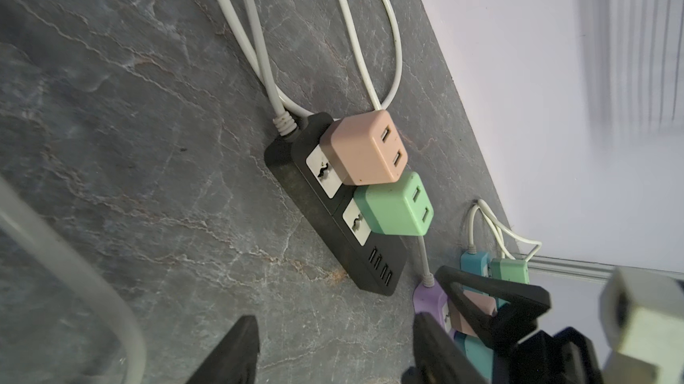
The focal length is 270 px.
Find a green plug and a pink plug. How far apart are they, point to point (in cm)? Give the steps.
Green plug: at (396, 207), depth ≈ 18.6 cm
Pink plug: at (366, 150), depth ≈ 16.3 cm
Difference in the image plane ≈ 4.3 cm
Depth difference = 18.6 - 16.3 = 2.3 cm
Distance = √(difference in the image plane² + depth difference²) = √(4.3² + 2.3²) = 4.9 cm
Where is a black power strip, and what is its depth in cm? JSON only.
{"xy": [361, 256], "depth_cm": 21.3}
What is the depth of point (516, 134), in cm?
51.1
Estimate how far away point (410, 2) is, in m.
0.356
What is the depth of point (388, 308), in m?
0.287
